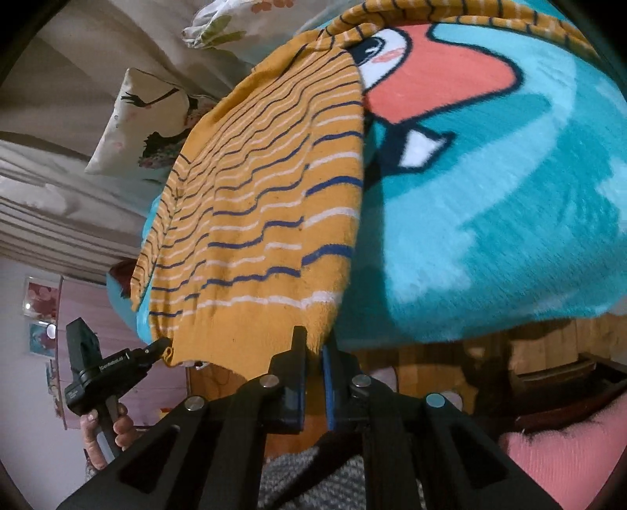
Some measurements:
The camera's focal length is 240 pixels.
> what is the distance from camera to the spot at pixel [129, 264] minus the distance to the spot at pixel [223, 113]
approximately 84.6 centimeters
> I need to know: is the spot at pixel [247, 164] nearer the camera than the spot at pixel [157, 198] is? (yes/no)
yes
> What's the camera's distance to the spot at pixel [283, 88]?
approximately 26.5 centimeters
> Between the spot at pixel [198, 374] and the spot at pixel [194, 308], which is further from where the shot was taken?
the spot at pixel [198, 374]
